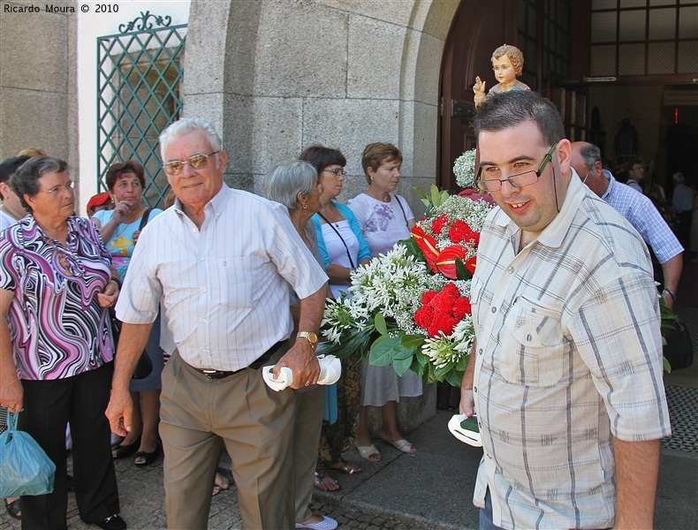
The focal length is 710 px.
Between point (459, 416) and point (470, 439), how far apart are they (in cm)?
11

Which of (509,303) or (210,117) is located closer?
(509,303)

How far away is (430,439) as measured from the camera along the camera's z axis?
494cm

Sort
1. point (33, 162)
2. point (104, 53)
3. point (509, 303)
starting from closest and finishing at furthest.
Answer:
point (509, 303), point (33, 162), point (104, 53)

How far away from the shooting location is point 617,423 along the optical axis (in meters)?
1.68

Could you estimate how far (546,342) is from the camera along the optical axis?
178cm

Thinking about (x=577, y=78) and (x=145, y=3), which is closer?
(x=145, y=3)

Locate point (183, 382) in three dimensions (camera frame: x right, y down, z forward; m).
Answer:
(-0.69, 0.49, 2.95)

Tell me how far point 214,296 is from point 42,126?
4521 mm

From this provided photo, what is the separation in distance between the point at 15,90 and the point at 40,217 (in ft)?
10.8

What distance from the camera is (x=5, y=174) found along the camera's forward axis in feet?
14.5

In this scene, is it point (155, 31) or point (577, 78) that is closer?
point (155, 31)

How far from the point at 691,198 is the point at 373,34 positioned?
11.6m

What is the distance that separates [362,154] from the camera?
197 inches

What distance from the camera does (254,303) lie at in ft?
9.46

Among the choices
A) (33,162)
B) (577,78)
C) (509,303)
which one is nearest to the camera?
(509,303)

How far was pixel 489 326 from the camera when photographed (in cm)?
199

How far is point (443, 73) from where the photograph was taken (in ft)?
17.8

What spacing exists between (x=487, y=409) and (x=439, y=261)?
1.32 meters

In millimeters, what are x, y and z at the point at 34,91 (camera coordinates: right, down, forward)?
(-2851, -1576, 6418)

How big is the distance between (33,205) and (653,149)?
15.8m

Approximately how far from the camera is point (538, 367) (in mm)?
1820

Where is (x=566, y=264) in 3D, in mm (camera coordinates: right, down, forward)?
(548, -1, 1779)
